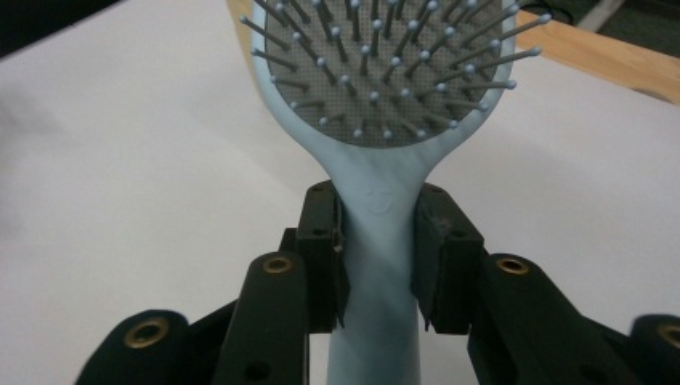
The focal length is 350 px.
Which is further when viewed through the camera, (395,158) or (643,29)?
(643,29)

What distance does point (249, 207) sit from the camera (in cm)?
25.6

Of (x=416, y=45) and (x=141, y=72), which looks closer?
(x=416, y=45)

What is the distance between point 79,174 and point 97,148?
0.028 m

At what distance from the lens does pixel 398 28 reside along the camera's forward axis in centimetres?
8.3

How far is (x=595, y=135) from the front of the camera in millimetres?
269

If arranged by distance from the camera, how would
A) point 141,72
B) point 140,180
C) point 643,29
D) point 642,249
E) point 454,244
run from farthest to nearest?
point 643,29 > point 141,72 > point 140,180 > point 642,249 > point 454,244

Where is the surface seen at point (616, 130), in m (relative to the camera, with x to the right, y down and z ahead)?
(0.217, -0.048, 0.270)

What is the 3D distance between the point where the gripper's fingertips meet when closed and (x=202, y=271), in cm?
16.2

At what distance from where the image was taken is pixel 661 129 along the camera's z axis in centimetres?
26.8

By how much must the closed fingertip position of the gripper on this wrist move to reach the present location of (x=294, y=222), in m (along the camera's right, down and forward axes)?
(-0.041, 0.015, 0.134)

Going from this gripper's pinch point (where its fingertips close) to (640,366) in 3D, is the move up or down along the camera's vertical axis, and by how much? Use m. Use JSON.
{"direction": "down", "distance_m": 0.022}

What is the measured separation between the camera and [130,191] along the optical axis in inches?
10.70

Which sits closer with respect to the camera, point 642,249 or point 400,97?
point 400,97

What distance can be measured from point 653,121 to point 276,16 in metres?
0.324

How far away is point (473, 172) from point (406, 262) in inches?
7.43

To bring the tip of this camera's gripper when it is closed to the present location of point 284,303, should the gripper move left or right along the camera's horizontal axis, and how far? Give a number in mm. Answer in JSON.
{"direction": "left", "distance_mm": 18}

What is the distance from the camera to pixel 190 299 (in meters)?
0.221

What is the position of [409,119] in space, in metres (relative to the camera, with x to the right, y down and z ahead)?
(0.018, -0.018, 0.087)

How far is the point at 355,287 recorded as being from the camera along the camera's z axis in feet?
0.301

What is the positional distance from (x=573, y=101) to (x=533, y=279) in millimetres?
290

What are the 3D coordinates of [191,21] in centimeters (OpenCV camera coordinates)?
(-17.1, -19.7, 40.0)

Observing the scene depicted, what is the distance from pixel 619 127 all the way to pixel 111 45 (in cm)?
50.0

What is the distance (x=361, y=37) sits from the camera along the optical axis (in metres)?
0.084

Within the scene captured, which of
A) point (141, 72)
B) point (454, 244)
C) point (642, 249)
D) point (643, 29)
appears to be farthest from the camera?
point (643, 29)

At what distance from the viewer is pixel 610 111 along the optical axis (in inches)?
11.09
